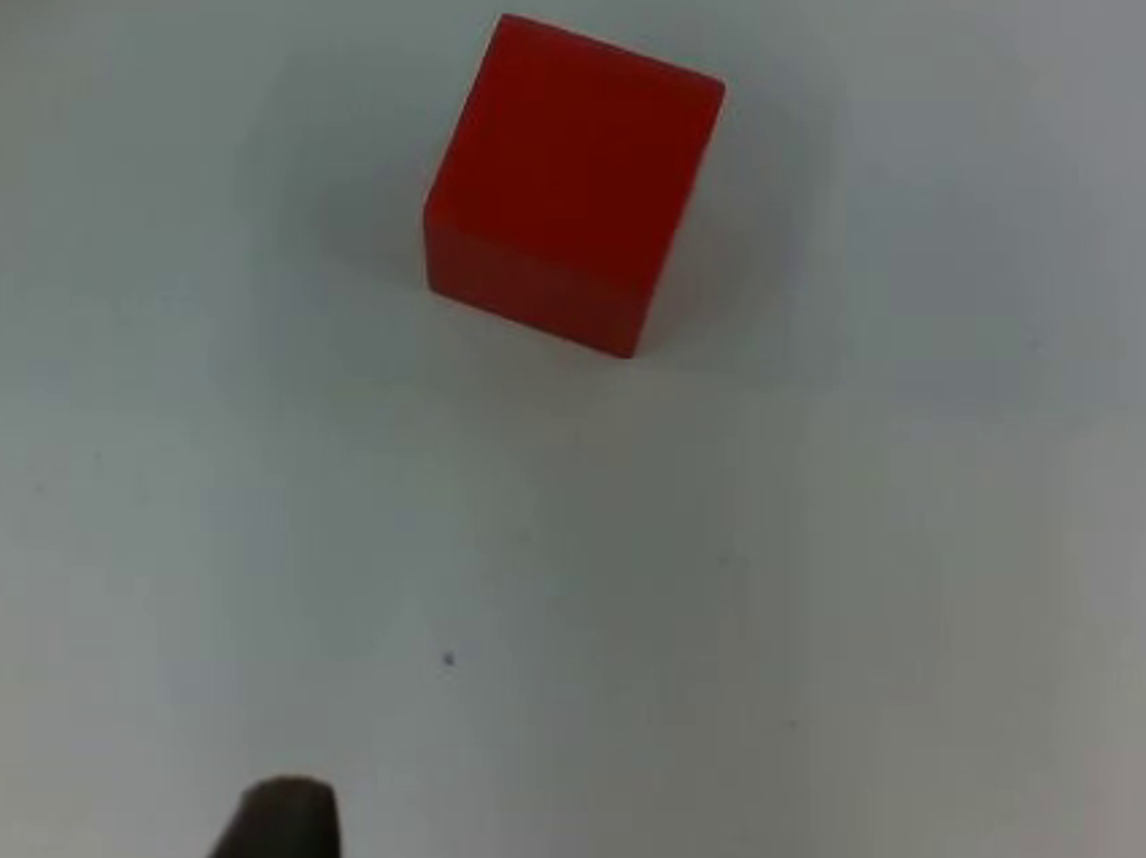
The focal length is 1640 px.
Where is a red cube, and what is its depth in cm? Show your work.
Location: (575, 184)
Edges: (514, 323), (613, 43)
Size in the image = √((613 − 514)² + (323 − 43)²) = 297 px
True size ≈ 6.5 cm
Distance from the camera = focal length × true size / size in the image = 1640 × 6.5 / 297 = 35.9 cm
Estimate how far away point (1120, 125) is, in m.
0.383
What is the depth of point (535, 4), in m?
0.396
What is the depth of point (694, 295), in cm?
37.5
